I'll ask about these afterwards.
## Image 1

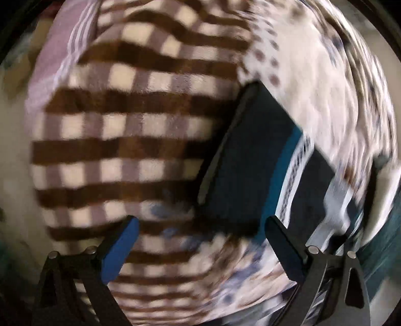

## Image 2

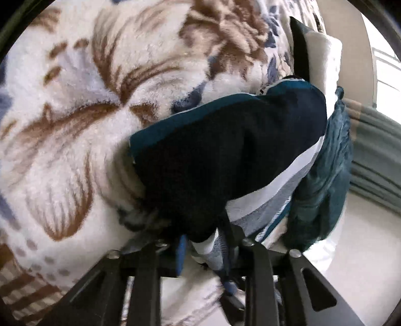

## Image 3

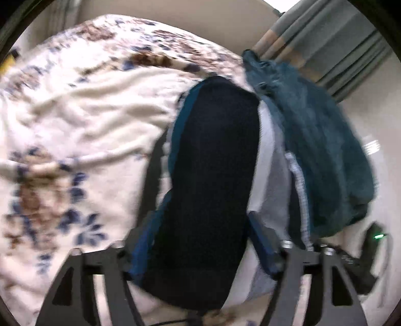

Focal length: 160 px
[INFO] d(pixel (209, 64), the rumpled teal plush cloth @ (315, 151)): 50.1 centimeters
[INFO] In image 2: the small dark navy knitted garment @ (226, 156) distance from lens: 8.5 centimeters
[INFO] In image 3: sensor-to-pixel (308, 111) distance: 47.7 centimeters
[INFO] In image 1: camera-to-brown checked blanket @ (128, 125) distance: 9.8 centimeters
